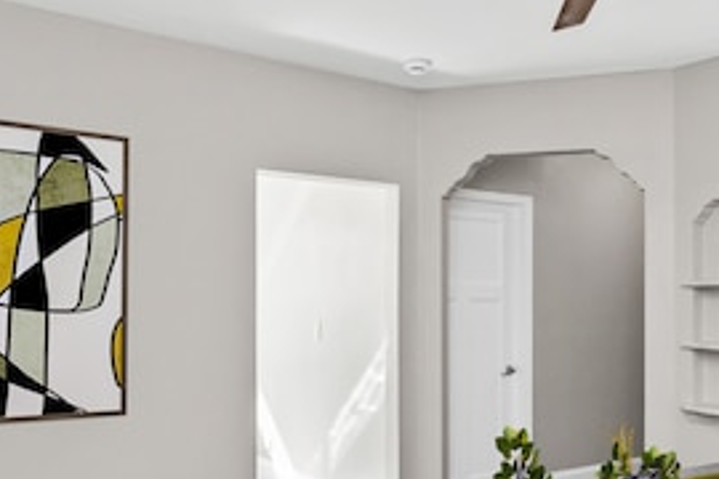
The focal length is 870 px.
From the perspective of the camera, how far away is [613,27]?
3.88m

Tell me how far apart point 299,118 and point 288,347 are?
6.99 feet

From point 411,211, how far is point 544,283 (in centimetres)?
154

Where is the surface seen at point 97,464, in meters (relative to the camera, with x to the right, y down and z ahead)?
(-1.15, 1.02, 4.00)

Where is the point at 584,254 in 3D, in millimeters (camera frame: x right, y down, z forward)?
(1694, 112, 6324)

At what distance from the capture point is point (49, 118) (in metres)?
4.03

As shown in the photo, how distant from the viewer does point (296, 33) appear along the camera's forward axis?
4.19m

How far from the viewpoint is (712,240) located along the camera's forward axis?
4358 mm

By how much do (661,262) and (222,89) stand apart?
7.91 ft

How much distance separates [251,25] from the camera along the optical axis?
13.5ft

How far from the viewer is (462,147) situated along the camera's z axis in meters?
4.99

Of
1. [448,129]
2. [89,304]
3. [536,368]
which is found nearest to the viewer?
[89,304]

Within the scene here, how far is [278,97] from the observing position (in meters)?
4.66

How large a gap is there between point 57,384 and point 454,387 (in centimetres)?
255

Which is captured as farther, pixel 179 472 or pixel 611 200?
pixel 611 200

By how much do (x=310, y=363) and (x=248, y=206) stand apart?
186 cm

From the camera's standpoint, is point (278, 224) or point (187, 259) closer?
point (187, 259)

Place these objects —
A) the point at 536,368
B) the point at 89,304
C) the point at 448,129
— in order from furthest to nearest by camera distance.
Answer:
the point at 536,368
the point at 448,129
the point at 89,304

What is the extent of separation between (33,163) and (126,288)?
2.12 ft

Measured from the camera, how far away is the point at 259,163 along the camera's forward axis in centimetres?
457

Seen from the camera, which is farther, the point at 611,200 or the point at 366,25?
the point at 611,200

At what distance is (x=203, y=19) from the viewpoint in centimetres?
408

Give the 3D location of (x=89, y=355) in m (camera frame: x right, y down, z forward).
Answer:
(-1.17, 0.53, 4.00)
